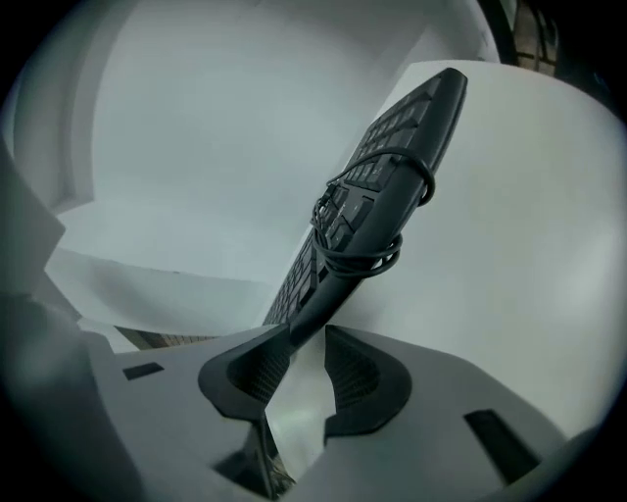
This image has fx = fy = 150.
The 3D distance between the spot at (195, 155) and the spot at (204, 277) comes to 0.260 metres.
The spot at (430, 315) sits 0.122 metres from the camera.
The nearer to the camera, of the spot at (374, 242) and the spot at (333, 136), is the spot at (374, 242).
